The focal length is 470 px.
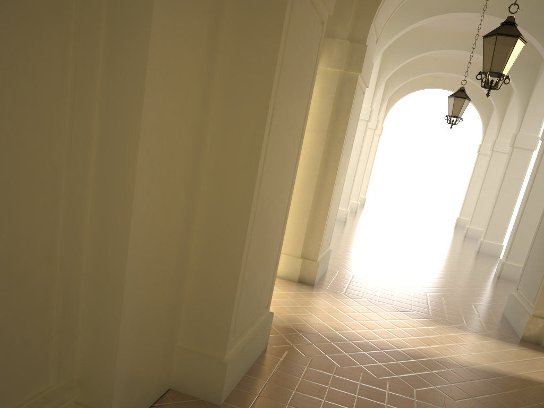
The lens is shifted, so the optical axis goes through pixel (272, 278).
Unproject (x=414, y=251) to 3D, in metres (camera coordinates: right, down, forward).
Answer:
(4.21, -0.79, 13.74)

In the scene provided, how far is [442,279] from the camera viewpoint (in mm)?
10854

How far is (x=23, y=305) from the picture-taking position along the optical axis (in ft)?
8.76

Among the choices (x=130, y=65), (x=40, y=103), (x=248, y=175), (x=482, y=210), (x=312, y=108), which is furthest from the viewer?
(x=482, y=210)

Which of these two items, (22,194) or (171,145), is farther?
(171,145)

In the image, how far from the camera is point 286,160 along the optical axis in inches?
173

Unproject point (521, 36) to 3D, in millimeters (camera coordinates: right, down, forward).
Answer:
(2873, -2779, 5347)

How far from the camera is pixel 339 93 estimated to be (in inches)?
298

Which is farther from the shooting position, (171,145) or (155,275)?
(155,275)

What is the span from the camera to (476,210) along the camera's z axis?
1923cm

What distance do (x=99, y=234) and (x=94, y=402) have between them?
1.22m

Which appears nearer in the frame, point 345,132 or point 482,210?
point 345,132

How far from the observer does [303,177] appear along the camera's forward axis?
793cm

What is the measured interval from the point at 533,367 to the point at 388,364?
2360mm

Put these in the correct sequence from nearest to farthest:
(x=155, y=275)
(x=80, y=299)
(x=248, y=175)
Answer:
(x=80, y=299), (x=155, y=275), (x=248, y=175)

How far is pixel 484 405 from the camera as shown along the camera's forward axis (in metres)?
5.11

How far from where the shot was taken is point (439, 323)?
24.9ft

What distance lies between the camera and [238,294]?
3.98 metres

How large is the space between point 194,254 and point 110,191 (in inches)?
45.4

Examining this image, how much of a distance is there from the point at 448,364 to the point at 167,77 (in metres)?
4.91

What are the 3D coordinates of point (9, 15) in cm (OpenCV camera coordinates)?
(-119, -120, 212)

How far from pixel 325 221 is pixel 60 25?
19.8ft

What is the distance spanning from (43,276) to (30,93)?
3.37ft
